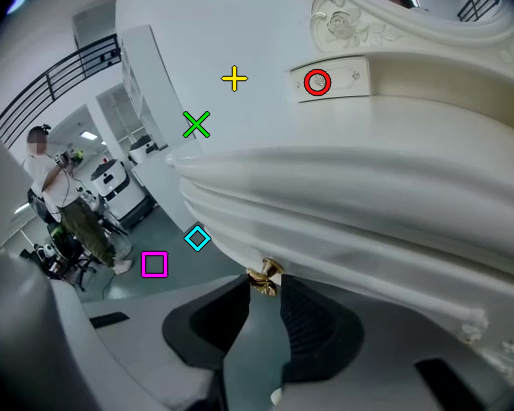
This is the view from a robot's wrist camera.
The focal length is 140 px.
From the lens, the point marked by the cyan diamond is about 47.8 inches away.
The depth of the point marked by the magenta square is 44.6 inches.
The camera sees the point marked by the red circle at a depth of 8.5 inches.
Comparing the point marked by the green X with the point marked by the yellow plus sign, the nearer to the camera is the point marked by the yellow plus sign.
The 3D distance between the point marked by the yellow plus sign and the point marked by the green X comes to 25.0 inches.
